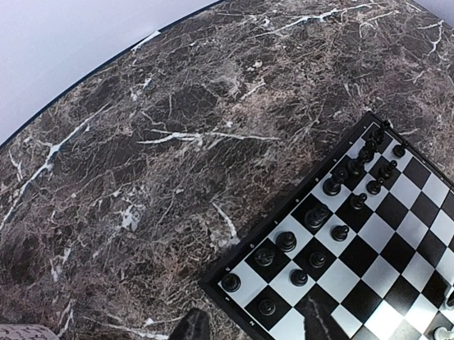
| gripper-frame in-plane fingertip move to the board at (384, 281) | right by 12.8 cm / down by 11.1 cm |
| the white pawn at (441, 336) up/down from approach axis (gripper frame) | down by 15.5 cm |
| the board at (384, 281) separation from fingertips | 20.5 cm |
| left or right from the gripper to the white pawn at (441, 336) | right |
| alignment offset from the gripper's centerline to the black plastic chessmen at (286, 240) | right by 2.9 cm / down by 7.5 cm |
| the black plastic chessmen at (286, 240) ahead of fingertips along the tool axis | 14.2 cm |
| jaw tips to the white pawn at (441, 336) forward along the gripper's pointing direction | 6.0 cm |
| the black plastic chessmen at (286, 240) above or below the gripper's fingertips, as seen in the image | above |
